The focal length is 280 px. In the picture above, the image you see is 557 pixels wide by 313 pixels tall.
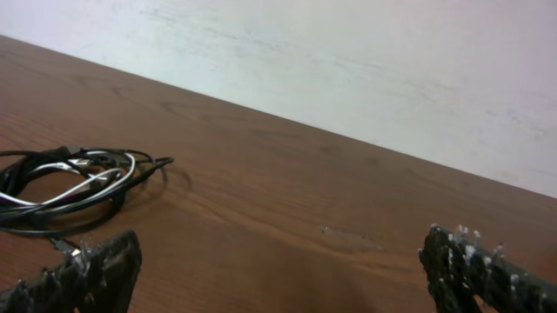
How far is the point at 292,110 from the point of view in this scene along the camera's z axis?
0.619 m

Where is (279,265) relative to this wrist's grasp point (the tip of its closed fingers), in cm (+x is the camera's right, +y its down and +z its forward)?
(0.4, 8.1, 20.1)

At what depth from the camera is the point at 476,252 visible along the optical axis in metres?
0.075

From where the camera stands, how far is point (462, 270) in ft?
0.247

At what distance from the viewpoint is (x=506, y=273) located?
0.065 metres

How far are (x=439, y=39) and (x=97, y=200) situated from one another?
0.571 m

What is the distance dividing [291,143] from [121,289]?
1.506ft

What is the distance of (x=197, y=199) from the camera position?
1.159 feet

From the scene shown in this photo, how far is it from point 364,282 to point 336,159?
251 mm

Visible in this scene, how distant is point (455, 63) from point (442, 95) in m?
0.059

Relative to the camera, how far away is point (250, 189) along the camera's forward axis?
15.39 inches

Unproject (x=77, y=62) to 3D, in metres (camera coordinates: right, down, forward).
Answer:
(-0.466, -0.218, 0.656)

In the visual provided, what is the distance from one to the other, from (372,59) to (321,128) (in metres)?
0.171

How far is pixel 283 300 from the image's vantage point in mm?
263

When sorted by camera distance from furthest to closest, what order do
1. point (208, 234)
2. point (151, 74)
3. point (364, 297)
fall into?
point (151, 74), point (208, 234), point (364, 297)

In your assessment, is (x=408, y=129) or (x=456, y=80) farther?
(x=408, y=129)

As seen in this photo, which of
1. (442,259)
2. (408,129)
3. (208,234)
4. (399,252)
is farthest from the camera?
(408,129)

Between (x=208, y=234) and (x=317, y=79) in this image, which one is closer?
(x=208, y=234)

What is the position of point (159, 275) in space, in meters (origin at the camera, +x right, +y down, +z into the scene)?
(-0.107, 0.111, 0.260)

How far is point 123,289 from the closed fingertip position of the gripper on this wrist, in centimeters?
4.7

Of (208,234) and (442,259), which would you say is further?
(208,234)

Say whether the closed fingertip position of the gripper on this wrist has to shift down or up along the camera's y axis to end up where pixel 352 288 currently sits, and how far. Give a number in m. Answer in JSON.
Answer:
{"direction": "down", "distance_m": 0.102}

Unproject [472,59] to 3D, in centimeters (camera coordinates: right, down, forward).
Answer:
(34.8, -17.0, 49.6)

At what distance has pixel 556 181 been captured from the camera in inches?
22.09

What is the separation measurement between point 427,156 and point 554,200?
25.0 cm

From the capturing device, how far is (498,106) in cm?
52.1

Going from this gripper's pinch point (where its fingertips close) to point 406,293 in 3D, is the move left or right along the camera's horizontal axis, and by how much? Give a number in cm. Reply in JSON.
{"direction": "right", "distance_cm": 13.9}
